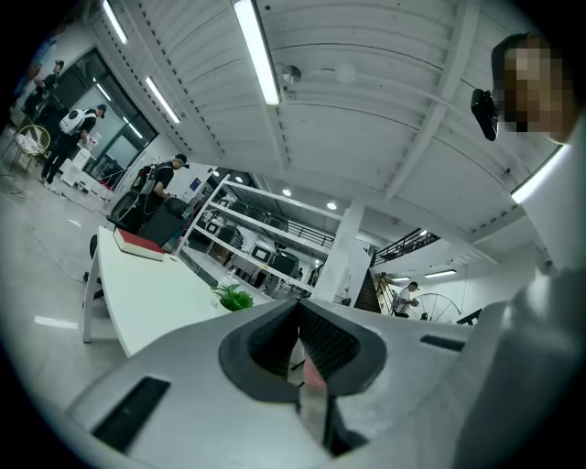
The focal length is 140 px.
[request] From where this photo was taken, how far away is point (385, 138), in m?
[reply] 1.332m
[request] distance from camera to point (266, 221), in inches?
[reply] 69.7in
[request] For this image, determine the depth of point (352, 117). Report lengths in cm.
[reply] 129.3cm
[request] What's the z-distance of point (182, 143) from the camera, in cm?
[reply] 319.2cm
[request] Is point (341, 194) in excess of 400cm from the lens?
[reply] no
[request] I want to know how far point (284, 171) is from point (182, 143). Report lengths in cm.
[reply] 377.1cm
